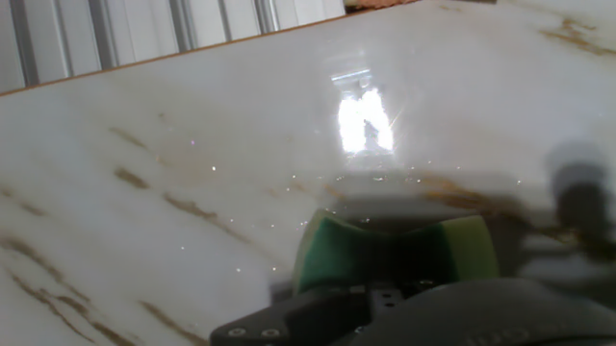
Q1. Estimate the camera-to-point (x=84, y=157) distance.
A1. Roughly 0.237 m from the viewpoint.

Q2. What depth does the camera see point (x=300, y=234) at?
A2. About 0.226 m.

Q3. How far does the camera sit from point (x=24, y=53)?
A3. Its depth is about 0.242 m.

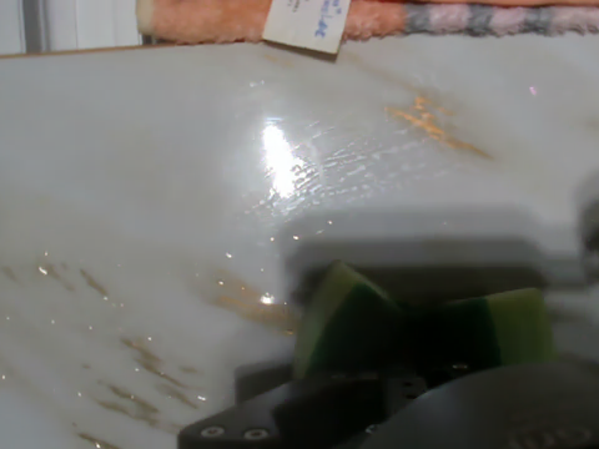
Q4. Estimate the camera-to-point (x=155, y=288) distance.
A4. Roughly 0.217 m from the viewpoint.

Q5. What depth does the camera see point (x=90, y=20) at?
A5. About 0.217 m.

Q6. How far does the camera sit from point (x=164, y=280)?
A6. Its depth is about 0.217 m.

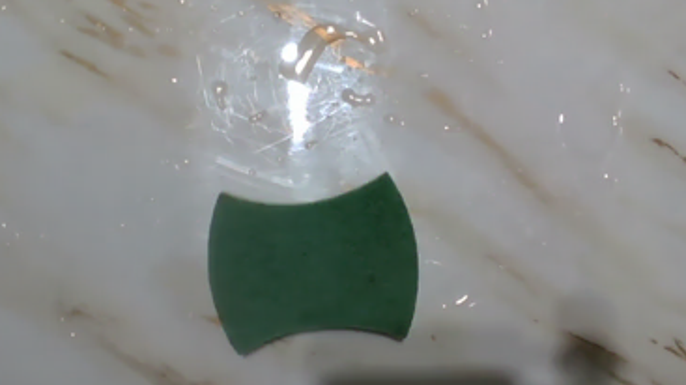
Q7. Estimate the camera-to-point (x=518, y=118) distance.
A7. Roughly 0.431 m from the viewpoint.

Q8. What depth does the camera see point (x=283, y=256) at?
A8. About 0.425 m.

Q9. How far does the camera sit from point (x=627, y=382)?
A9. Its depth is about 0.429 m.

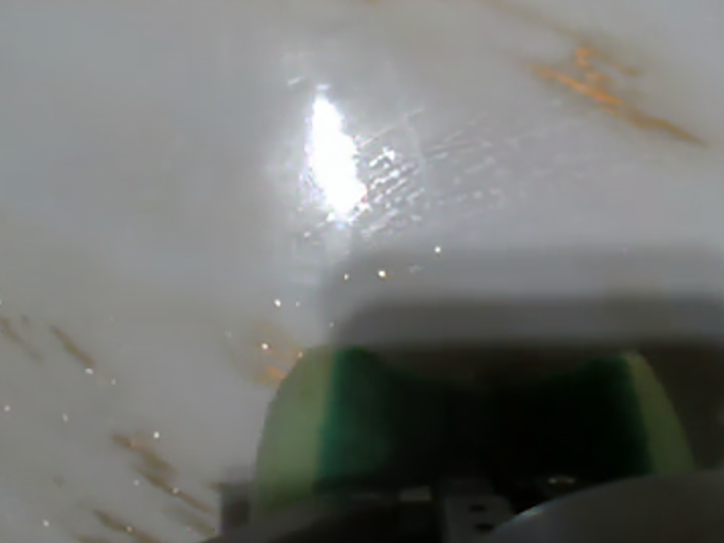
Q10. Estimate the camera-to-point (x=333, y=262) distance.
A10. Roughly 0.222 m from the viewpoint.

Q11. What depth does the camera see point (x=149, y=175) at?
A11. About 0.222 m.

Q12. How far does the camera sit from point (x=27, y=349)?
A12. Its depth is about 0.223 m.

